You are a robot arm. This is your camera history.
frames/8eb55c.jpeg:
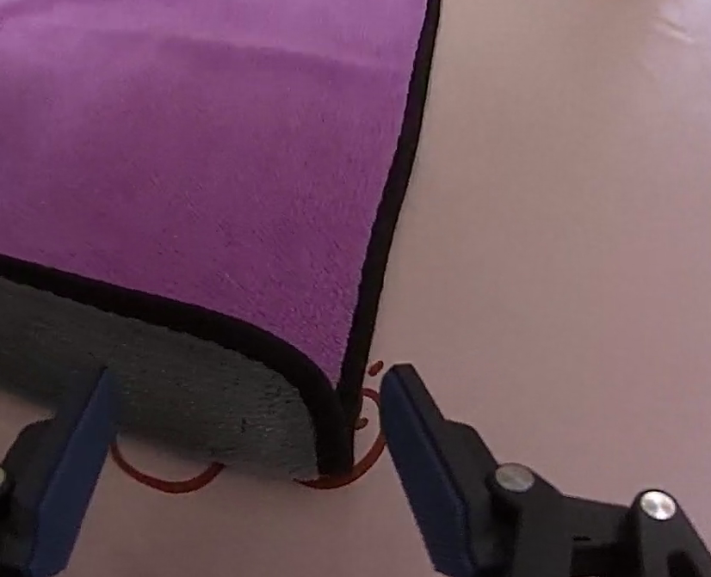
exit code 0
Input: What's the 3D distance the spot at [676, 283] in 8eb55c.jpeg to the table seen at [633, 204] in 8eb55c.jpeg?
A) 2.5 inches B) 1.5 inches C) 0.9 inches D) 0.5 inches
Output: B
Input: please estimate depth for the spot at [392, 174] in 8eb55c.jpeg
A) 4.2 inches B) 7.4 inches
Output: B
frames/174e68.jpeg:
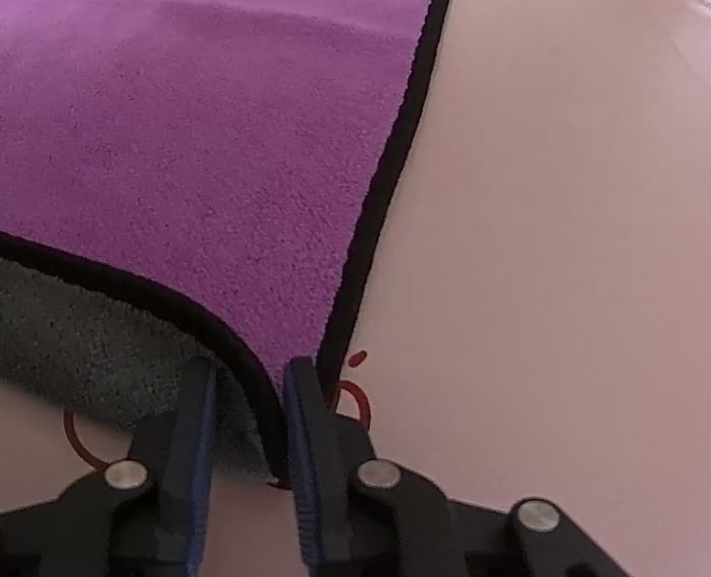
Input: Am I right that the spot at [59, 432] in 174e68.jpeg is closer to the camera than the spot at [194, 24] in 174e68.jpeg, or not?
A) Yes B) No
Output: A
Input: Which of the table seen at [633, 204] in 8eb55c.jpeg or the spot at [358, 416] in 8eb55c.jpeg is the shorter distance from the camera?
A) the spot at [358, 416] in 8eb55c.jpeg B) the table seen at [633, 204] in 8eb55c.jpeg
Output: A
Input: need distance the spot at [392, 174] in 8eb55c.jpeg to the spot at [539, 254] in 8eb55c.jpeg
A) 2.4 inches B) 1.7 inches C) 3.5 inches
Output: A
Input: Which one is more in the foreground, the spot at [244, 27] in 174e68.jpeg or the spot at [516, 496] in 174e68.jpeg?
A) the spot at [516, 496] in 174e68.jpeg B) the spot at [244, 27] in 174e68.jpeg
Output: A
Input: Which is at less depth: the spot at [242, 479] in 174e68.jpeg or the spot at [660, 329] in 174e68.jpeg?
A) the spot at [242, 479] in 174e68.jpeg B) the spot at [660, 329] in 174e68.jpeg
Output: A
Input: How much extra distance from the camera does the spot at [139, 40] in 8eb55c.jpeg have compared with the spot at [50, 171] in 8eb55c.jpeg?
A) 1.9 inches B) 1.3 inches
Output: B
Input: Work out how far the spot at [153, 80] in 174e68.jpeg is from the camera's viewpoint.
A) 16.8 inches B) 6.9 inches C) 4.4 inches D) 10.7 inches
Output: B
